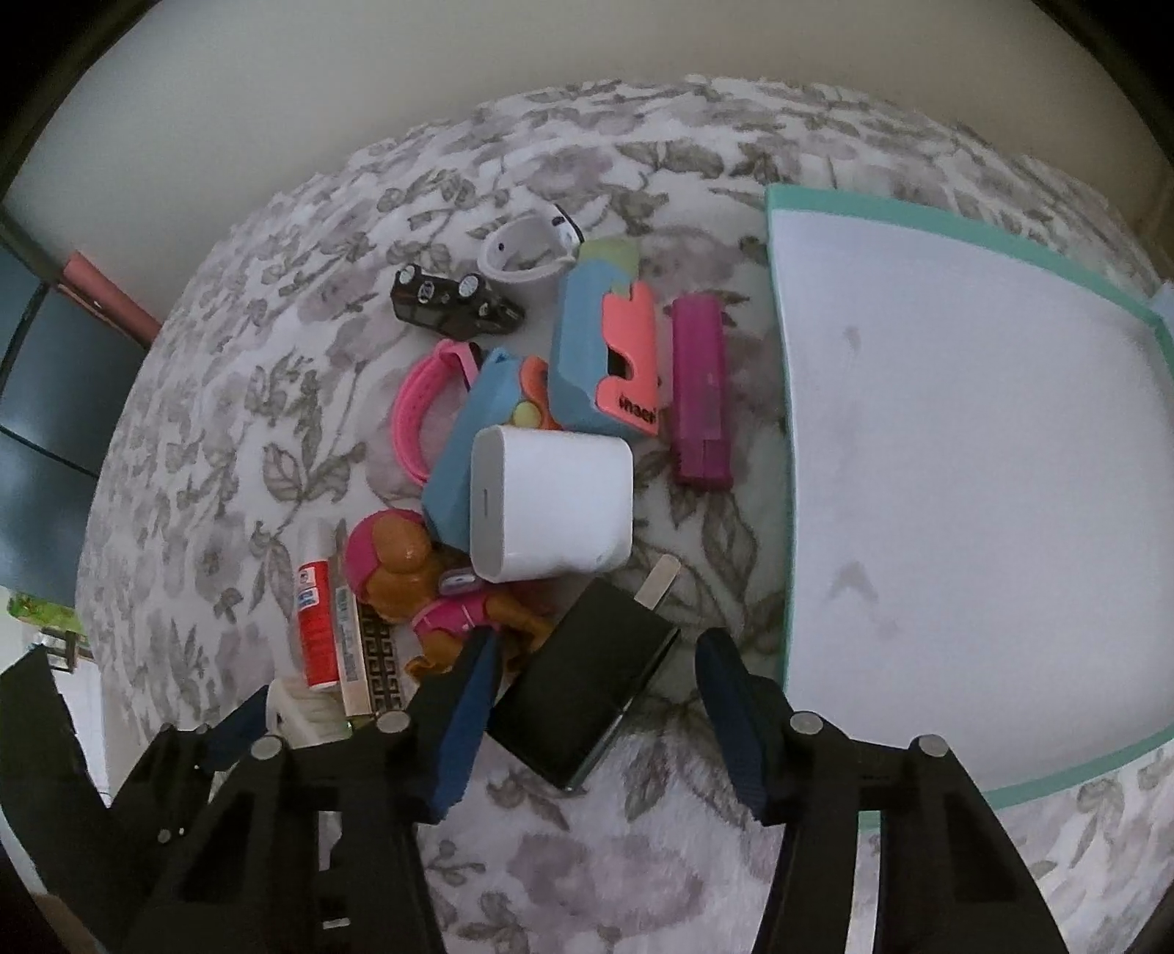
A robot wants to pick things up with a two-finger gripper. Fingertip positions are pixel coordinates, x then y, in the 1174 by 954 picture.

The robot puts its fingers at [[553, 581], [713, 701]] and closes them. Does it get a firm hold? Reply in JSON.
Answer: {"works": false, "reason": "blocked"}

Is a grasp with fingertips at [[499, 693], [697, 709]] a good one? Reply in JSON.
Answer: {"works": true}

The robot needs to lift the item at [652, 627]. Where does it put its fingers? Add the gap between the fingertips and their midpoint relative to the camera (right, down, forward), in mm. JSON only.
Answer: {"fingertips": [[533, 631], [675, 719]], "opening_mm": 51, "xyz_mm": [2, 47, 129]}

